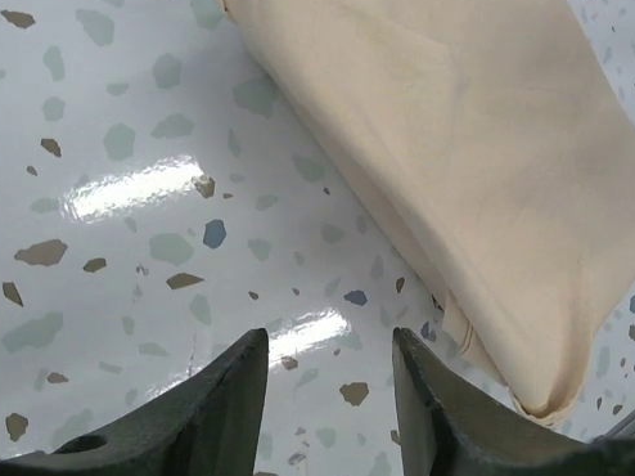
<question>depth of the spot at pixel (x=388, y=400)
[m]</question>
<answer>0.313</answer>
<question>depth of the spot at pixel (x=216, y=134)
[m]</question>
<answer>0.279</answer>
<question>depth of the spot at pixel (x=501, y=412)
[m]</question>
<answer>0.082</answer>
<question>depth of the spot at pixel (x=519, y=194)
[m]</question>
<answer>0.268</answer>
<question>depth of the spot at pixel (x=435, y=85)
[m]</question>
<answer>0.239</answer>
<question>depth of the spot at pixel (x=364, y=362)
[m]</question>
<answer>0.308</answer>
